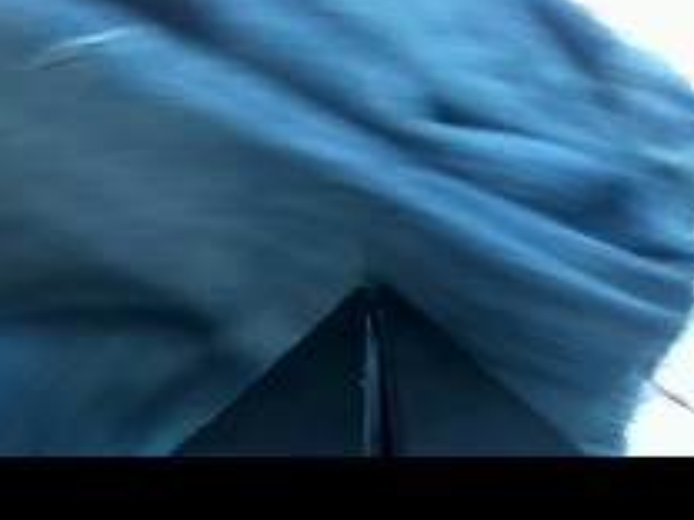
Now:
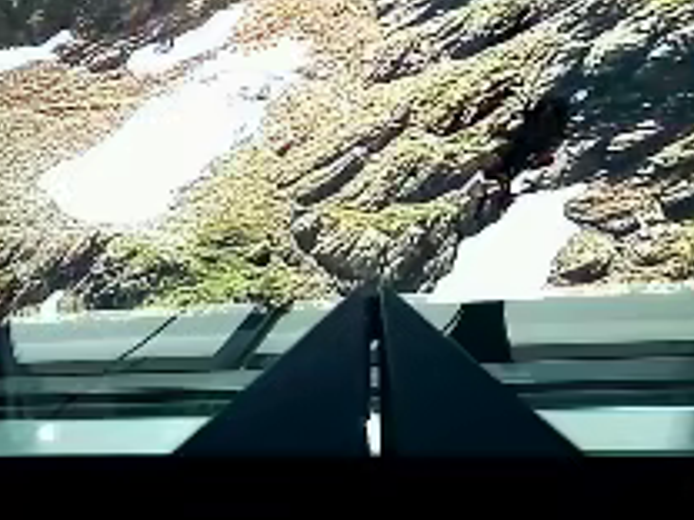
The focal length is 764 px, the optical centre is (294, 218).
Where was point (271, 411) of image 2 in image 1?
on the gripper
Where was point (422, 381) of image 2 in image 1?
on the gripper
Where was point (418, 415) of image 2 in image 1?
on the gripper
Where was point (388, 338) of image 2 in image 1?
on the gripper
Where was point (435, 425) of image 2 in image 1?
on the gripper
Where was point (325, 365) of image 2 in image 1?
on the gripper
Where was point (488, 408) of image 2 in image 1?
on the gripper
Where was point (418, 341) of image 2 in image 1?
on the gripper
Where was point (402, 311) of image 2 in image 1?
on the gripper
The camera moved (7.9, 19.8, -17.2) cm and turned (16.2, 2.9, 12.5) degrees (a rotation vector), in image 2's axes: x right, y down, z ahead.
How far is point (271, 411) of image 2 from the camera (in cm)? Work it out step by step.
Match in image 1: it moves with the camera, so can't triangulate
Estimated depth ~ 11.0 cm
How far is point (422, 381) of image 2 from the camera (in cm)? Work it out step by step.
Match in image 1: it moves with the camera, so can't triangulate
Estimated depth ~ 11.9 cm
